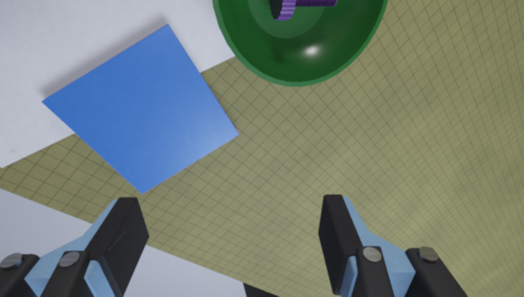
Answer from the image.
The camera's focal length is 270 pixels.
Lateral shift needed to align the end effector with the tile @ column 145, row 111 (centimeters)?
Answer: 6.2 centimeters to the left
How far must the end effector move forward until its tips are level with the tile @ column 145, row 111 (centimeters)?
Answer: 8.7 centimeters
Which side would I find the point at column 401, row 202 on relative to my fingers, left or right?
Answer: right
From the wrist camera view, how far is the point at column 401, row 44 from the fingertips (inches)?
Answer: 7.7 inches
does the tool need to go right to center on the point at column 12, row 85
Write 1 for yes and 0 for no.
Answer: 0
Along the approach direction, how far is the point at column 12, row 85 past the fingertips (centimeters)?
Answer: 7.5 centimeters
